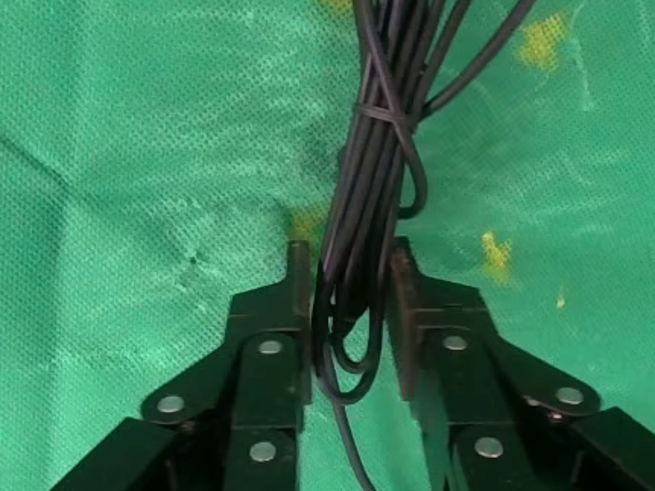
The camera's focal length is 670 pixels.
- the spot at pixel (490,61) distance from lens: 0.165 m
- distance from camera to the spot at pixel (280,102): 0.154 m
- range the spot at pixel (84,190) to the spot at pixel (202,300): 0.038 m
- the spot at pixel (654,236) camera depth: 0.192 m
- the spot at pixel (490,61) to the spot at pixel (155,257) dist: 0.094 m
